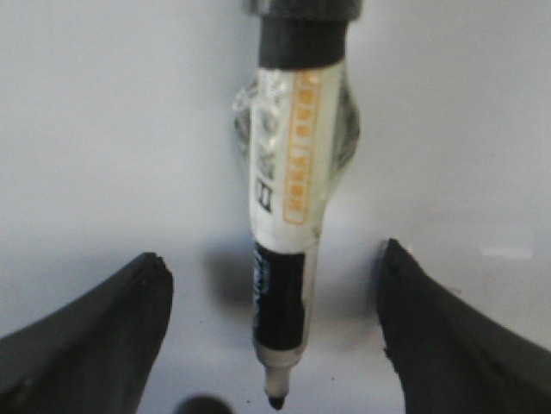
From where the camera is, is point 125,295 the more distant one compared to point 48,226? Return a boolean. -> False
Estimate the camera's range to point 77,109. Measure in millimetres. -> Roughly 111 mm
Now determine: point 125,357 or point 359,341, which is farther from the camera? -> Point 359,341
Determine whether point 255,204 is positioned at a distance of less than 200 mm from the camera. Return a boolean. -> True
How far is point 102,400 from where the picture was taken in millimetres? -> Roughly 83 mm
How far does point 77,109 sit from point 255,204 in millimetres? -> Roughly 55 mm
